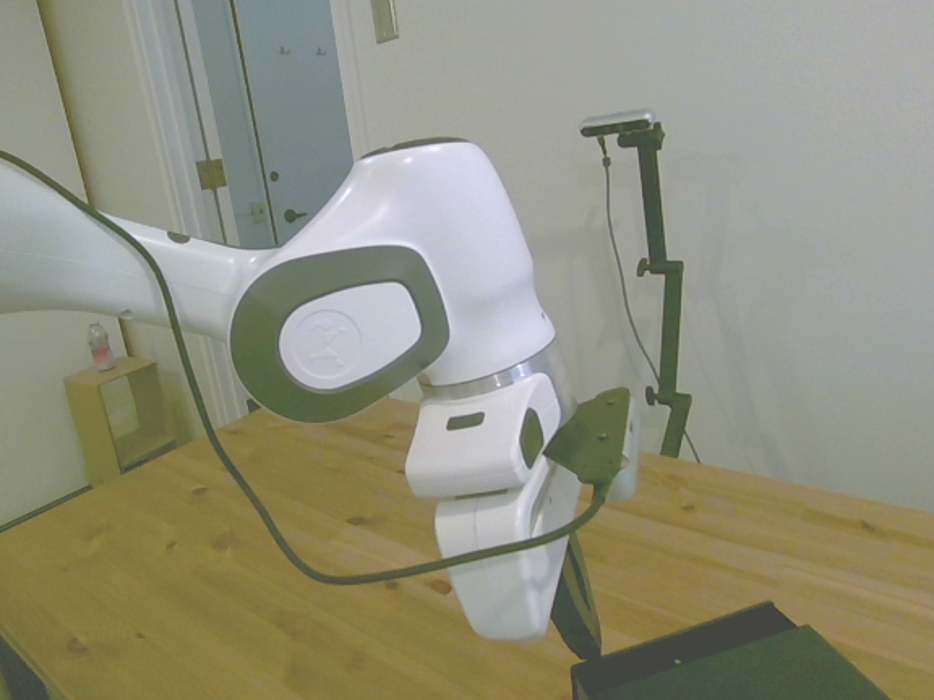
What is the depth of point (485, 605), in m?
0.315
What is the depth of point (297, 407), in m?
0.314
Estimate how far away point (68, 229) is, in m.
0.366
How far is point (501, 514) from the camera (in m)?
0.309
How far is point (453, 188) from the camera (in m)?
0.328
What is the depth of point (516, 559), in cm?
30.4
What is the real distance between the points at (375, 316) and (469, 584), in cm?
14.1
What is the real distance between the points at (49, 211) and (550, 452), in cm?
31.3
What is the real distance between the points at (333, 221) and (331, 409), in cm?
9.6
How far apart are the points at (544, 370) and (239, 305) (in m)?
0.165
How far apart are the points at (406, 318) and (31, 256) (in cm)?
20.9
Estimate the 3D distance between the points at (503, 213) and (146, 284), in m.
0.224
